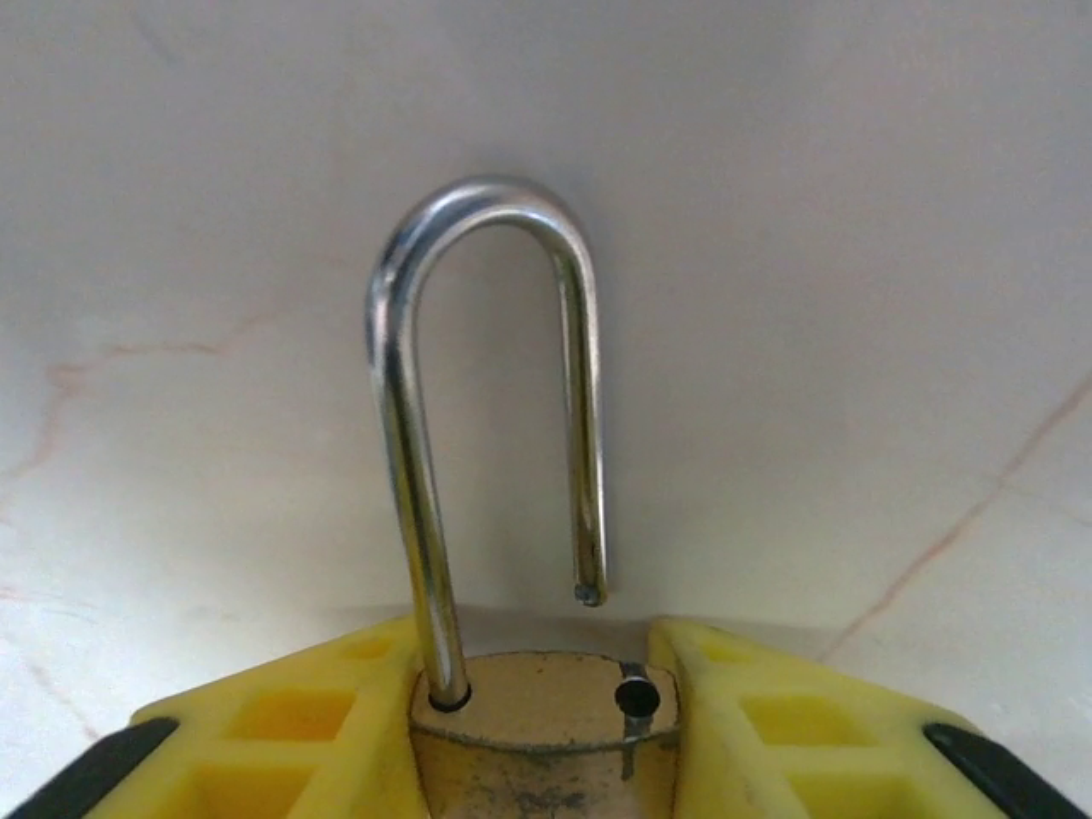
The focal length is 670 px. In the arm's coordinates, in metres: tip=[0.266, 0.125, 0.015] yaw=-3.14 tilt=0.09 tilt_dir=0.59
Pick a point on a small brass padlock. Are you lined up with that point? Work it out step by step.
Small brass padlock: at (546, 726)
Spot straight below the gripper: (552, 646)
Gap right in the image ≈ 0.001 m
Gap up in the image ≈ 0.012 m, ignoring height (the point only appears below the landing spot because of the viewpoint)
Image right, in the arm's axes = (cos(yaw), sin(yaw)) = (cos(-3.14), sin(-3.14)) = (-1.000, -0.002)
Image up, in the arm's axes = (-sin(yaw), cos(yaw)) = (0.002, -1.000)
Move = gap right * image right + gap up * image up = 0.001 * (-1.000, -0.002) + 0.012 * (0.002, -1.000) = (-0.001, -0.012) m
Goal = tip + move = (0.266, 0.125) + (-0.001, -0.012) = (0.265, 0.113) m
Distance to move = sqrt((-0.001)^2 + (-0.012)^2) = 0.012 m
Lined up (within 0.02 m)? 0.012 < 0.02, so yes
